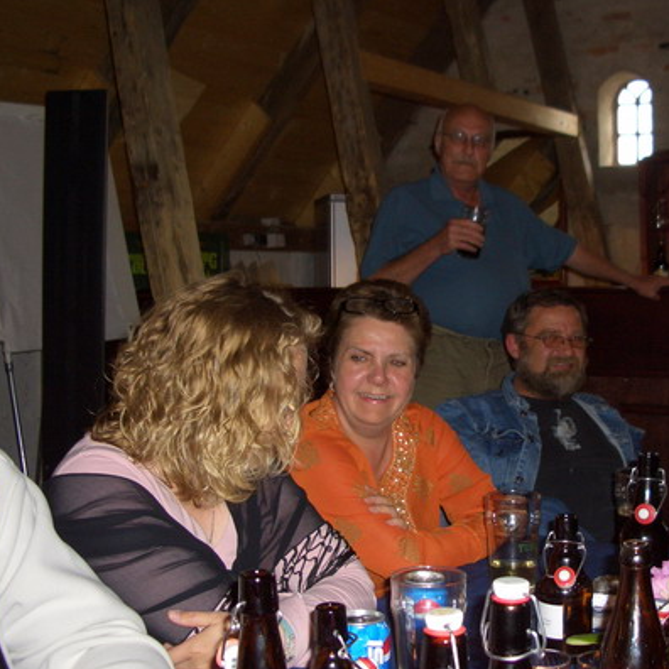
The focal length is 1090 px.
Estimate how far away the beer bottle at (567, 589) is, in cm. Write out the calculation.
Opposite edges: (560, 513), (563, 647)
Actual size ≈ 17.2 cm
Apparent size = sqrt((563 - 560)^2 + (647 - 513)^2) = 134 px
Depth = focal length * actual size / apparent size = 1090 * 17.2 / 134 = 139.9 cm
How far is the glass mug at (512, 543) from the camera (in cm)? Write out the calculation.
Opposite edges: (512, 493), (511, 575)
Actual size ≈ 12.4 cm
Apparent size = sqrt((512 - 511)^2 + (575 - 493)^2) = 82 px
Depth = focal length * actual size / apparent size = 1090 * 12.4 / 82 = 164.8 cm
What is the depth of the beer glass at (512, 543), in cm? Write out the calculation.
Opposite edges: (512, 493), (511, 575)
Actual size ≈ 12.4 cm
Apparent size = sqrt((512 - 511)^2 + (575 - 493)^2) = 82 px
Depth = focal length * actual size / apparent size = 1090 * 12.4 / 82 = 164.8 cm
